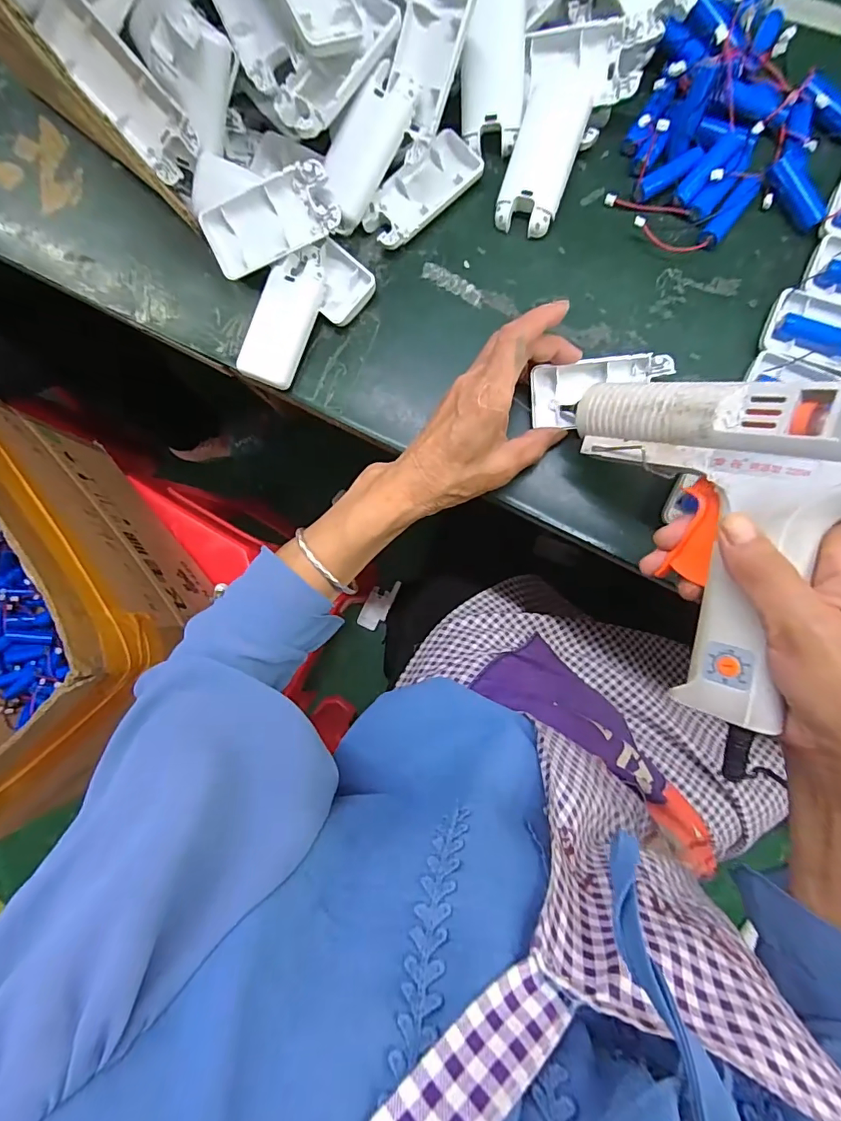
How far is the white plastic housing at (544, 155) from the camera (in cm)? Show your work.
Edge pixels: (577, 73), (527, 234)
Real size ≈ 12.1 cm
Size in pixels = √((577 - 527)² + (234 - 73)²) = 169 px
Focal length ≈ 470 px
Depth = focal length · real size / size in pixels = 470 · 12.1 / 169 = 33.7 cm
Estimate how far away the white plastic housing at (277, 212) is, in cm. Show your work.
Edge pixels: (210, 249), (329, 190)
Real size ≈ 9.4 cm
Size in pixels = √((329 - 210)² + (249 - 190)²) = 133 px
Depth = focal length · real size / size in pixels = 470 · 9.4 / 133 = 33.2 cm
